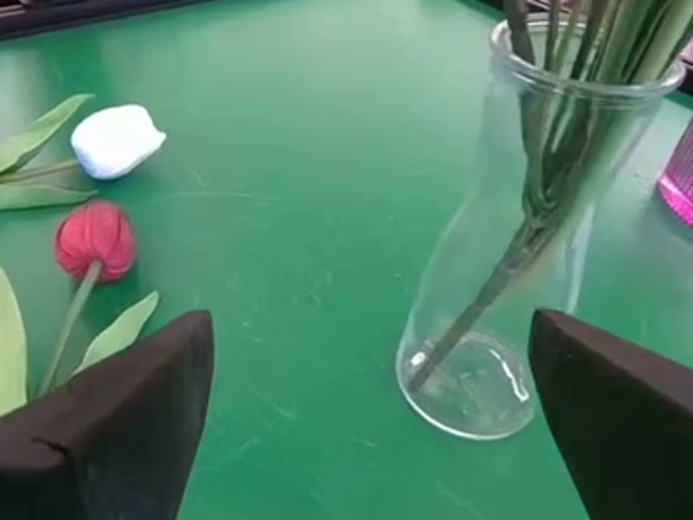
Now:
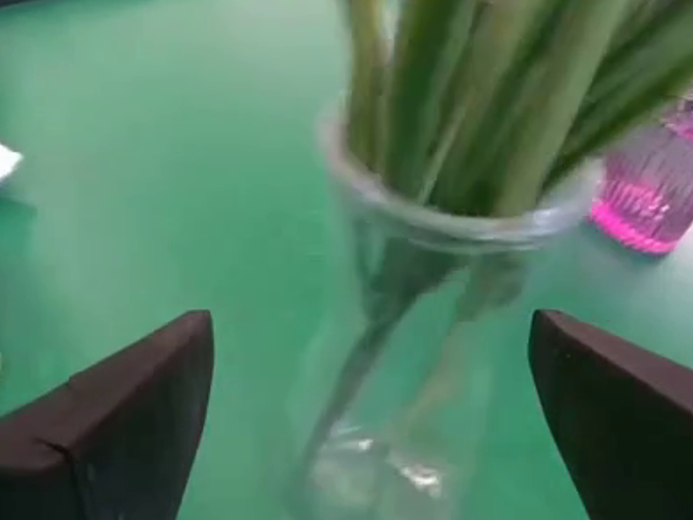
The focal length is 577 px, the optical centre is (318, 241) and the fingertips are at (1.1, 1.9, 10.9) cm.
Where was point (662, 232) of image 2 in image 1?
out of view
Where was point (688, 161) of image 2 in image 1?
out of view
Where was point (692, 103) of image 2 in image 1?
out of view
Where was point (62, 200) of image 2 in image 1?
[204, 171]
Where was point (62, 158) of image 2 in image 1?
[200, 138]
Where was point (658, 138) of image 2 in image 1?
out of view
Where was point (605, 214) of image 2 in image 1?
[688, 209]
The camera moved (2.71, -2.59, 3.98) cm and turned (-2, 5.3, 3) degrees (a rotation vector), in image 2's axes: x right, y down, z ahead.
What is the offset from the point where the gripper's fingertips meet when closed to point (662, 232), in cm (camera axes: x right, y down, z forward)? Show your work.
In image 1: out of view, so can't triangulate
Estimated depth: about 28.2 cm
Right of the camera: about 17.0 cm
Down from the camera: about -0.4 cm
Offset = (right, down, depth) - fingertips = (17.0, -0.4, 28.2) - (1.1, 1.9, 10.9) = (15.9, -2.3, 17.3) cm
Between the fingers? no
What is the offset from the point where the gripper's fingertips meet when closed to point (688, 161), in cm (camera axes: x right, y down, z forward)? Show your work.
In image 1: out of view, so can't triangulate
Estimated depth: about 25.5 cm
Right of the camera: about 16.6 cm
Down from the camera: about -3.6 cm
Offset = (right, down, depth) - fingertips = (16.6, -3.6, 25.5) - (1.1, 1.9, 10.9) = (15.5, -5.5, 14.6) cm
Between the fingers? no
